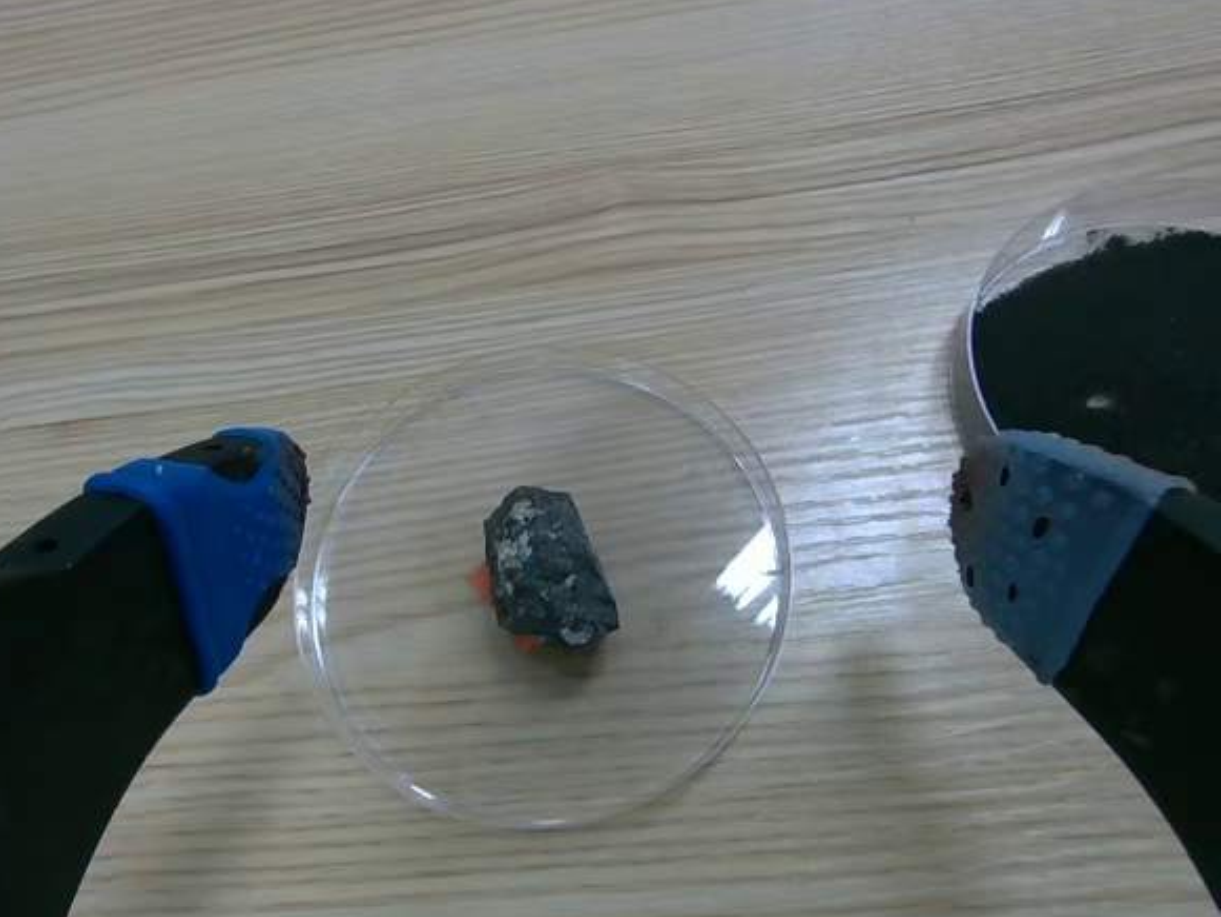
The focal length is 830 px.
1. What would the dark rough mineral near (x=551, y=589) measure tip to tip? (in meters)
It comes to about 0.029 m.
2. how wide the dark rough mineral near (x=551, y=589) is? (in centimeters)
Somewhere near 1.9 cm.
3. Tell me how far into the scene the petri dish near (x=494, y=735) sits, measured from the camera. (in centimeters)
The depth is 14.7 cm.
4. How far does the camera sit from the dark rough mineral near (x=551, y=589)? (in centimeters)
I'd estimate 14.0 cm.
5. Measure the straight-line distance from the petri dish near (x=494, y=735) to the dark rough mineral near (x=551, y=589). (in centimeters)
Somewhere around 3.0 cm.
